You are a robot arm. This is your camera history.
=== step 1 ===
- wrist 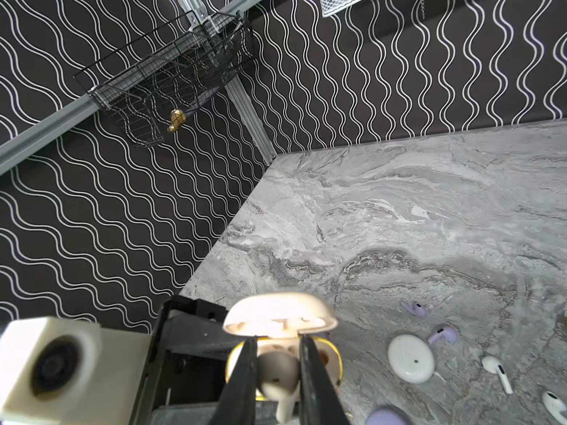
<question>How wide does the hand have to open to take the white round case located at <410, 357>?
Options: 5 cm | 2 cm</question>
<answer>5 cm</answer>
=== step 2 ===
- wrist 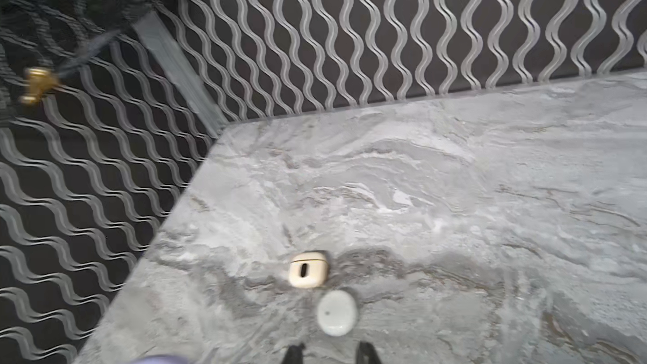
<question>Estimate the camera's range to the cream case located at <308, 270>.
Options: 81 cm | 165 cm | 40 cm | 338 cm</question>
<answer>40 cm</answer>
